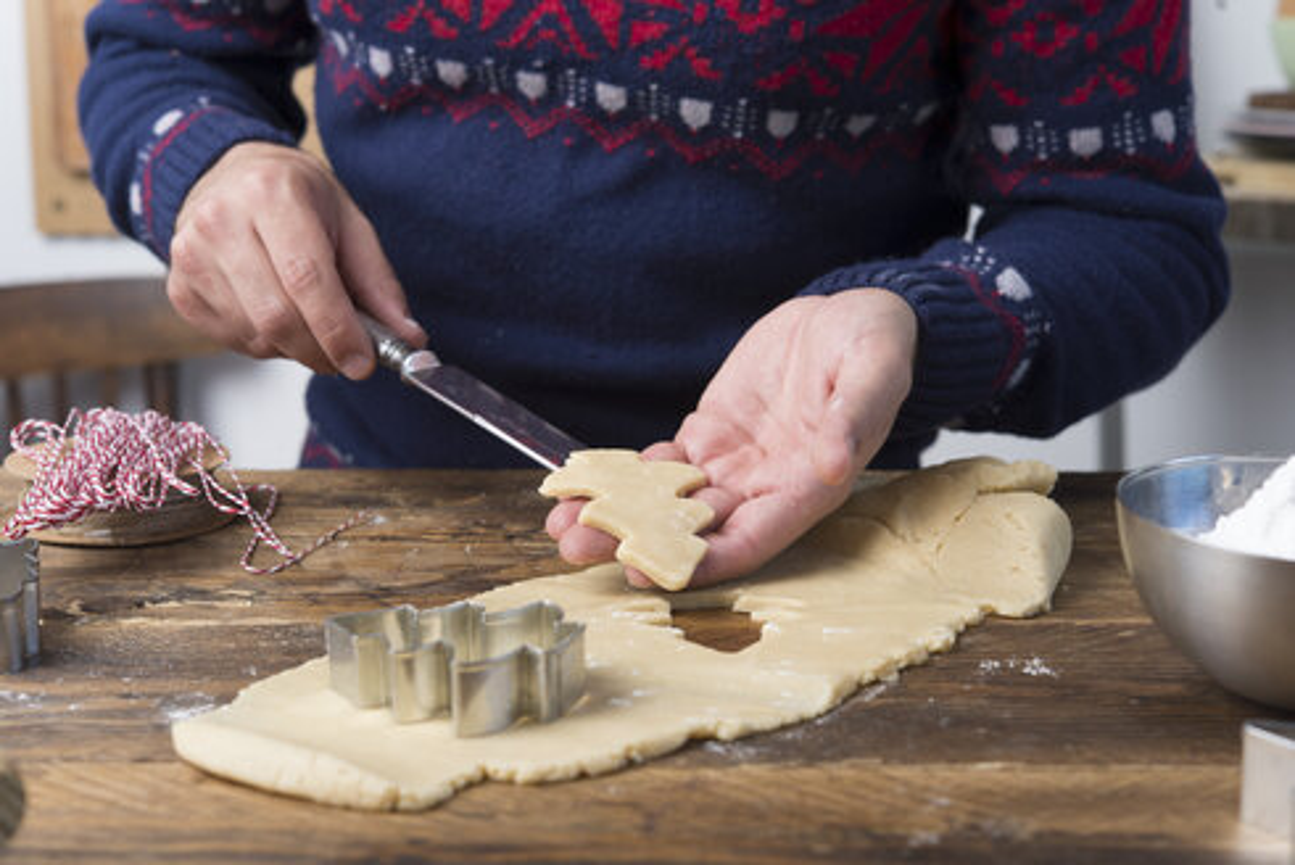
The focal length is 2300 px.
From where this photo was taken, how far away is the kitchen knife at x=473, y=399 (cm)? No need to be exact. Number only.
119
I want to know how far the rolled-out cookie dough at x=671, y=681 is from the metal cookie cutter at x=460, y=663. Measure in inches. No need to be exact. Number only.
4
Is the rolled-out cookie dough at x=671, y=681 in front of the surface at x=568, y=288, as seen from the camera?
Yep.
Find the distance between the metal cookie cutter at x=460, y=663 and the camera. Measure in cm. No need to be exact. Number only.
93
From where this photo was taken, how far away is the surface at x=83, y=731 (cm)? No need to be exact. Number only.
95
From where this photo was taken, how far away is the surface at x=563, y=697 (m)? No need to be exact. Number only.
0.96
